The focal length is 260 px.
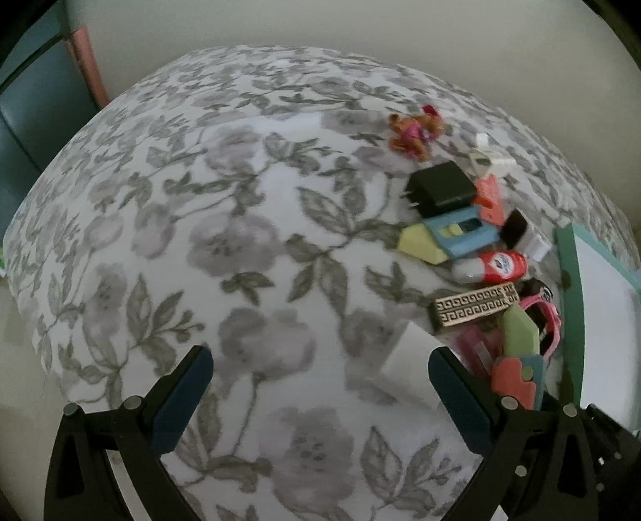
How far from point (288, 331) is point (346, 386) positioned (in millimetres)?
50

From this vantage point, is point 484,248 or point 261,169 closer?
point 484,248

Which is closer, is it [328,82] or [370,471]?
[370,471]

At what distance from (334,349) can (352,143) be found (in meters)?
0.198

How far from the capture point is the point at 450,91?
33.8 centimetres

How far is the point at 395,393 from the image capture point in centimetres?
12.5

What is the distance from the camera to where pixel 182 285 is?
0.169 meters

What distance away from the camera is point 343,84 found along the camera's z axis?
315mm

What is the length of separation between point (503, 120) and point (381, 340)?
440mm

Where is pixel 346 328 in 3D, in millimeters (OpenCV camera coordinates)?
(17, 44, 159)

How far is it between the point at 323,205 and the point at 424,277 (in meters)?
0.096

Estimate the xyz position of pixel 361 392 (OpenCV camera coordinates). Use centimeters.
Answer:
(2.5, 8.0, 14.1)

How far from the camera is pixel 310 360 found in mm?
150

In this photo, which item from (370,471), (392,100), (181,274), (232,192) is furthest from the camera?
(392,100)

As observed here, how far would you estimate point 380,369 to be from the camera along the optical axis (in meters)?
0.125

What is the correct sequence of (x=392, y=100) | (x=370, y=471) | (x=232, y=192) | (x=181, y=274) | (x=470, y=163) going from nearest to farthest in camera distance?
(x=370, y=471) < (x=181, y=274) < (x=232, y=192) < (x=470, y=163) < (x=392, y=100)

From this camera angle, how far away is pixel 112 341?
145mm

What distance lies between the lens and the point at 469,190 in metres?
0.184

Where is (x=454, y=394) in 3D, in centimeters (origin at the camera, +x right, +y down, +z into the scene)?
(5.2, 5.0, 7.8)

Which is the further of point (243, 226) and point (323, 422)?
point (243, 226)

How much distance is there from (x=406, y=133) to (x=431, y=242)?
127 mm

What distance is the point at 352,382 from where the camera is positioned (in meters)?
0.144

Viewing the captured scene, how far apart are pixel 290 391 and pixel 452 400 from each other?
0.316ft
